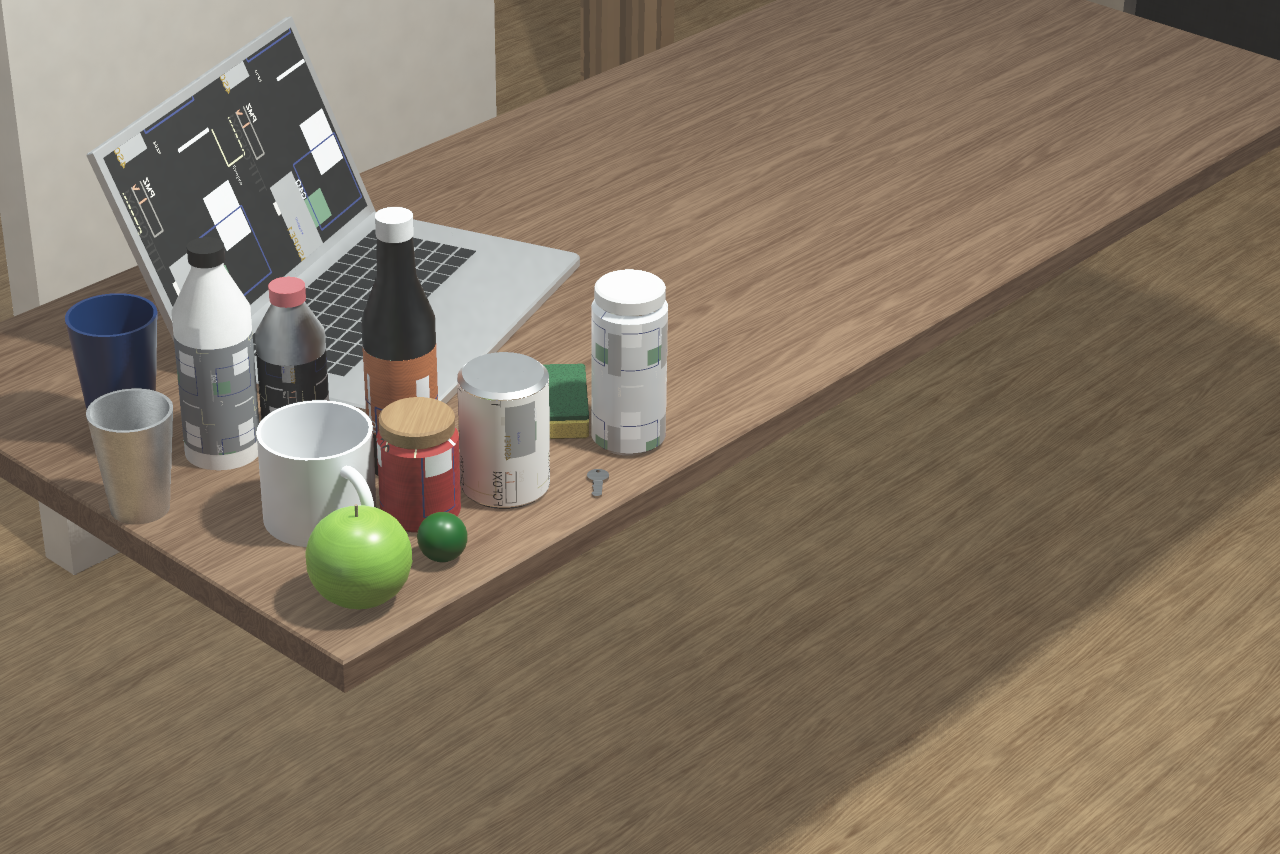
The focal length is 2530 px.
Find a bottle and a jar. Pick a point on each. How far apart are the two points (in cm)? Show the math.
Bottle: pixel (290, 349), depth ~ 208.0 cm
Jar: pixel (418, 460), depth ~ 199.4 cm
Gap across the image ~ 14.4 cm
Depth gap = 208.0 - 199.4 = 8.6 cm
Total distance = sqrt(gap across the image**2 + depth gap**2) = sqrt(14.4**2 + 8.6**2) = 16.8 cm
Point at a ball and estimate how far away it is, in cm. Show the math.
Position in the image: (442, 537)
Edge pixels: (417, 537), (467, 537)
Apparent span = 467 - 417 = 50 px
Physical span ~ 3.9 cm
Depth = focal length * physical span / apparent span = 2530 * 3.9 / 50 = 197.3 cm
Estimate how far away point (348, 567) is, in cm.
189.9
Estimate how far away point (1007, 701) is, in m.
3.197
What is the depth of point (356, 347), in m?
2.268
